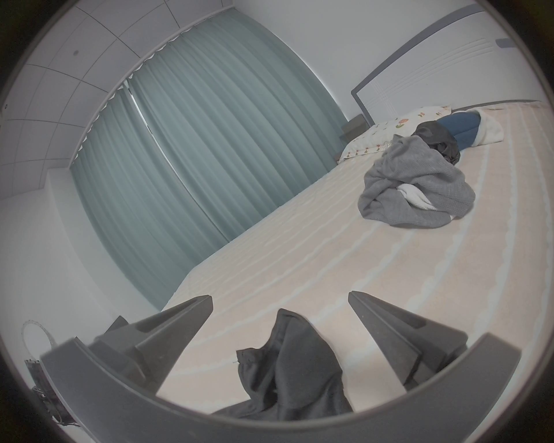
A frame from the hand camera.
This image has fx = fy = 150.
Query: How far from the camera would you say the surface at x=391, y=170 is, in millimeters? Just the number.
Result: 241
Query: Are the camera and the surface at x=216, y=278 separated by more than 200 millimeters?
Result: Yes
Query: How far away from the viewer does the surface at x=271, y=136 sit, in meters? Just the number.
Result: 1.253
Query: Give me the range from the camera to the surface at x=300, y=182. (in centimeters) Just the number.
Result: 137.6
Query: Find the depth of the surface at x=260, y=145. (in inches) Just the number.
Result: 49.8
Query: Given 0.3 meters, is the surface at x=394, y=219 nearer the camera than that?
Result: Yes
